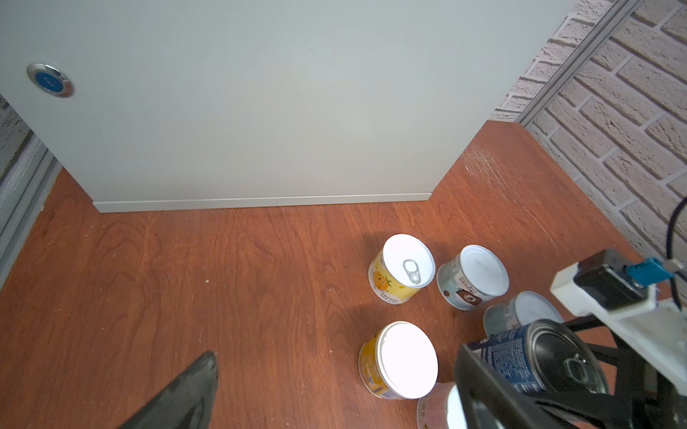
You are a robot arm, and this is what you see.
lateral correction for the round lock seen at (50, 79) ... Left.
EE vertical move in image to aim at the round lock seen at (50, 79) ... Up.
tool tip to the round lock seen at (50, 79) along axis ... 17 cm.
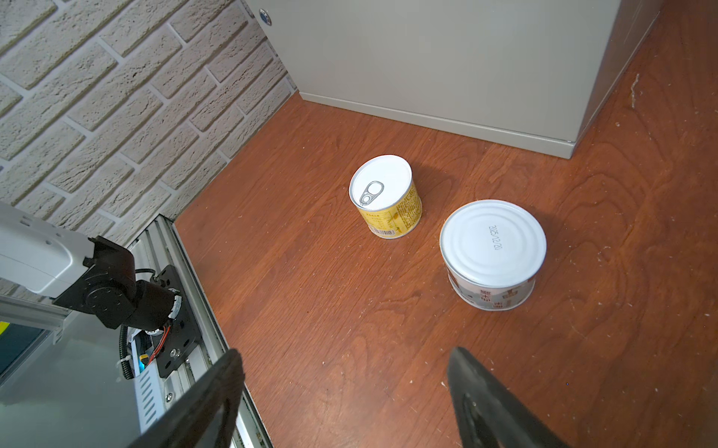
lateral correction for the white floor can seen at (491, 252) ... Right.
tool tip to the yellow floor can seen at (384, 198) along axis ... 20 cm.
